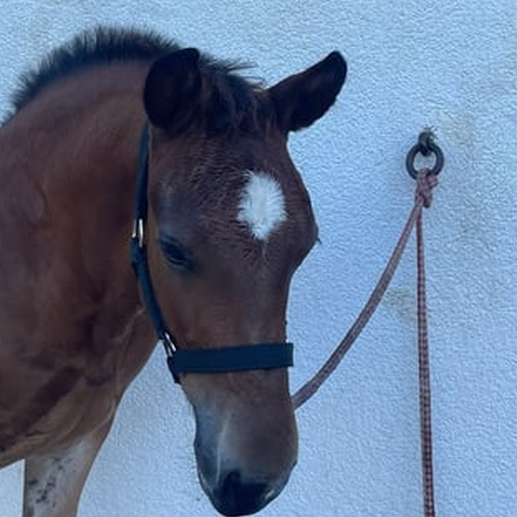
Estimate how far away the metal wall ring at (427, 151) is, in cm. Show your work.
Opposite edges: (426, 128), (426, 175)
Actual size ~ 12.0 cm
Size in pixels = 175 - 128 = 47 px
Focal length ~ 1060 px
Depth = focal length * actual size / size in pixels = 1060 * 12.0 / 47 = 270.6 cm
